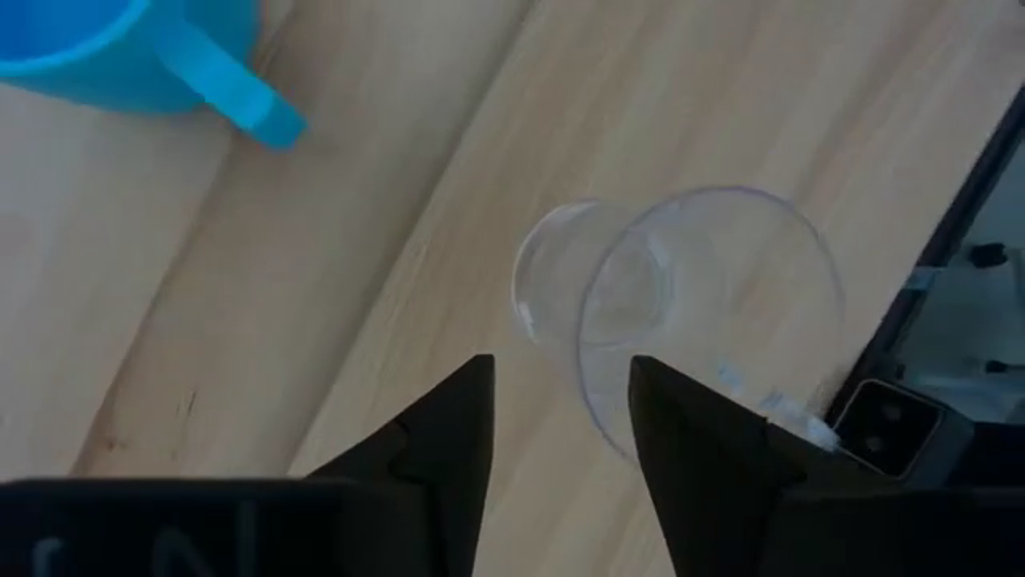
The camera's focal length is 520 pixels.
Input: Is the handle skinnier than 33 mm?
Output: yep
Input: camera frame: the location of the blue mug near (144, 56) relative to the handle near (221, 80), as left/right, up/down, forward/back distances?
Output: left: 15 mm, up: 3 mm, back: 8 mm
